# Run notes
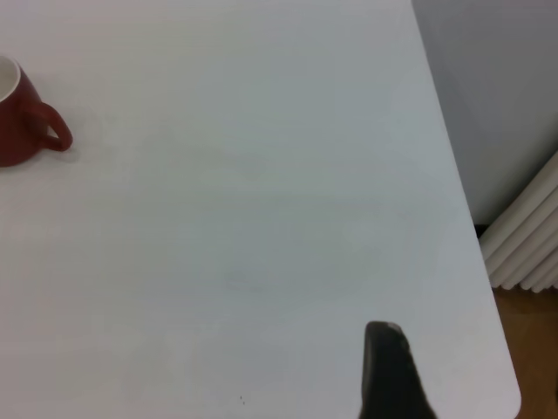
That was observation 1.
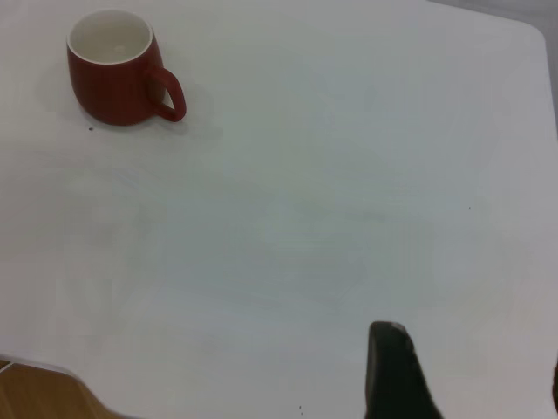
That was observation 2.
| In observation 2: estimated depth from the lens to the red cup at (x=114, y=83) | 0.524 metres. |
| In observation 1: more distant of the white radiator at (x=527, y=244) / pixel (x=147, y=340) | The white radiator at (x=527, y=244). |
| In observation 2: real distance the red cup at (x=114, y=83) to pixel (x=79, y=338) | 0.244 metres. |
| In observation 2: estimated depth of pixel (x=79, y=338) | 0.464 metres. |
